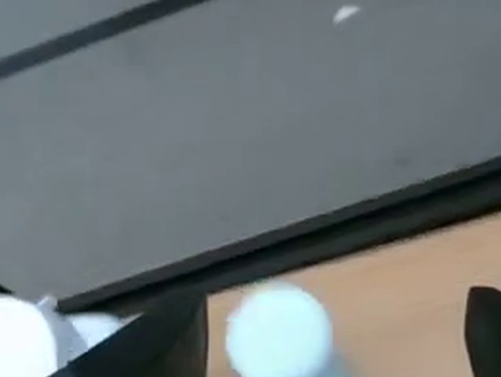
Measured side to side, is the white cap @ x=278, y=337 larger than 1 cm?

yes

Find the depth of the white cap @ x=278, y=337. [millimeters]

roughly 150 mm

